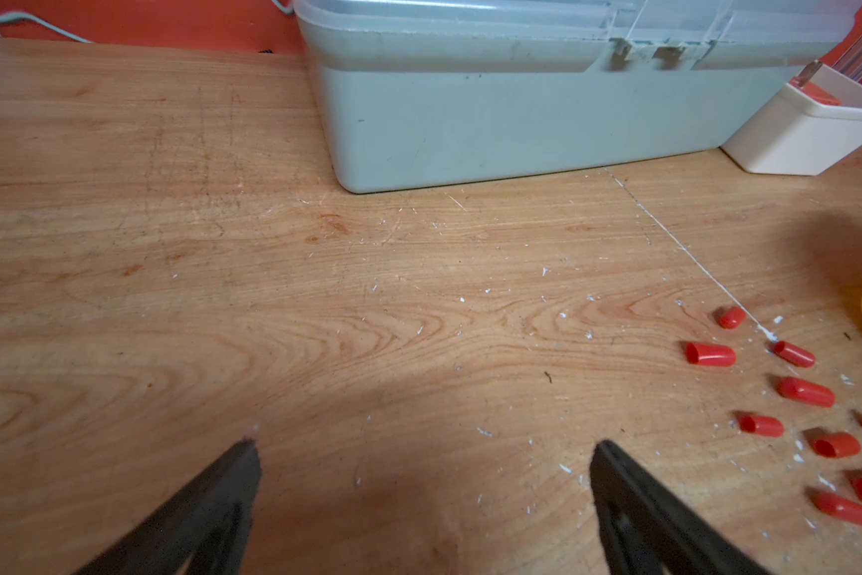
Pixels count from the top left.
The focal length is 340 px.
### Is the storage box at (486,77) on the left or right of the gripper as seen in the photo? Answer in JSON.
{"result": "right"}

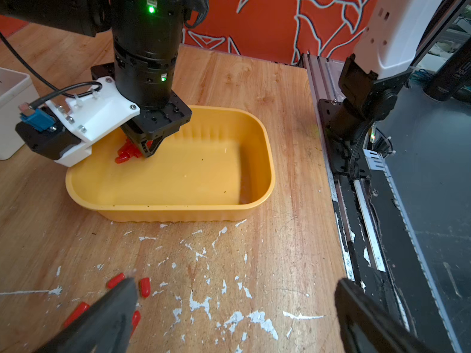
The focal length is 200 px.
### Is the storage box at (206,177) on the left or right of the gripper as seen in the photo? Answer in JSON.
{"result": "left"}

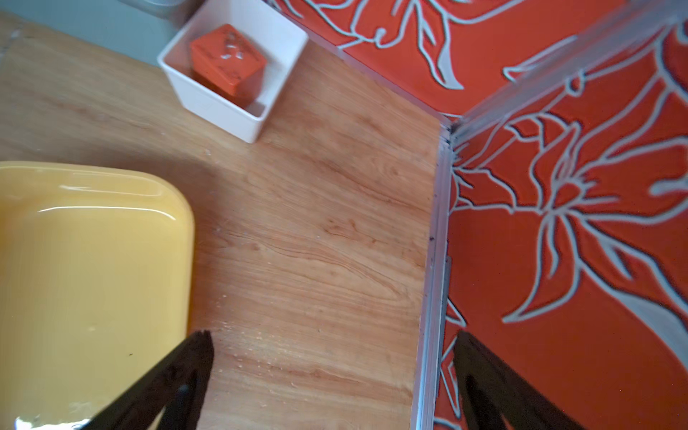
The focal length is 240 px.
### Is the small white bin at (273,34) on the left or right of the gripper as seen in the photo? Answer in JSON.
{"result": "left"}

